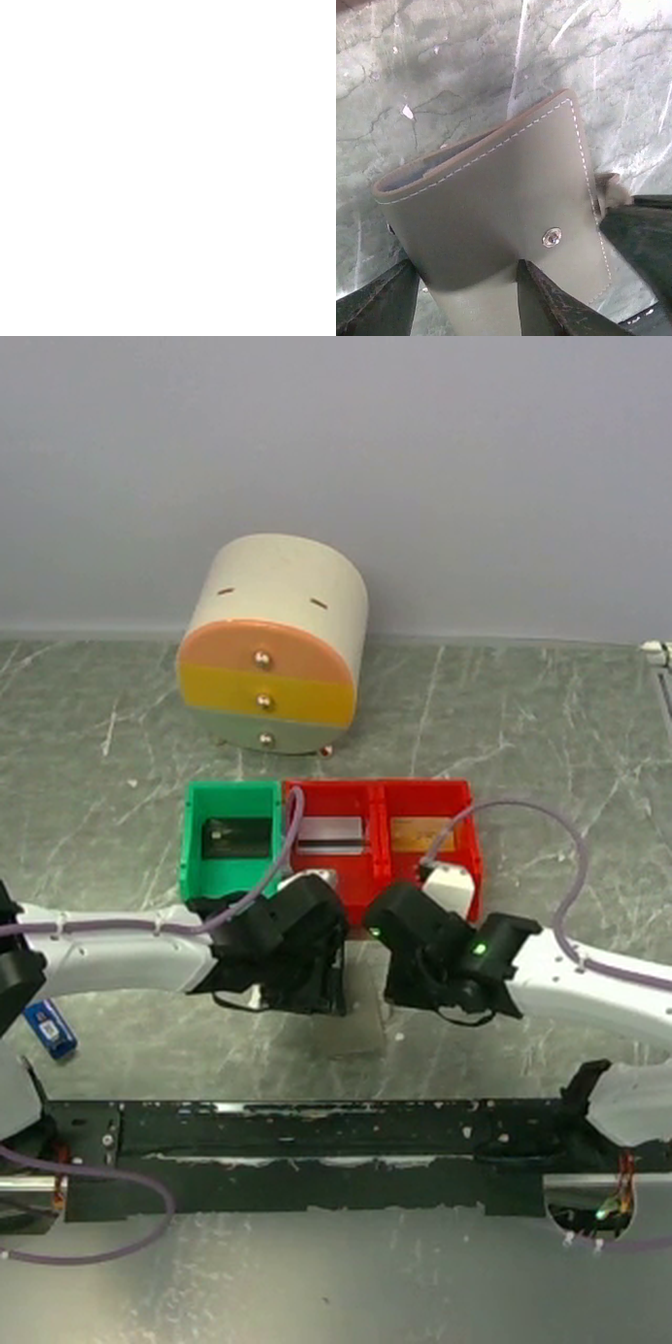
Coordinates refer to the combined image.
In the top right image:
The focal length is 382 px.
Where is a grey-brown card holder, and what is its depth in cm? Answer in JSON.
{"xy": [490, 206], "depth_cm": 13.1}
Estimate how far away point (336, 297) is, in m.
0.145
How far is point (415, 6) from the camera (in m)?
0.109
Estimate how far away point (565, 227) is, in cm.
15.1
